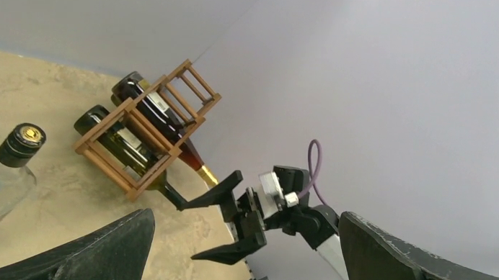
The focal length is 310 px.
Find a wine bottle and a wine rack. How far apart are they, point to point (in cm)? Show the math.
Wine bottle: pixel (133, 84), depth ≈ 65.4 cm
Wine rack: pixel (88, 147), depth ≈ 50.7 cm
Offset across the image ≈ 14.2 cm
Depth offset = 65.4 − 50.7 = 14.7 cm
Distance = √(offset across the image² + depth offset²) = √(14.2² + 14.7²) = 20.4 cm
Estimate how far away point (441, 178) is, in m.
0.74
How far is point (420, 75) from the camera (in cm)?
74.9
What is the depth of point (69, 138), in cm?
67.9
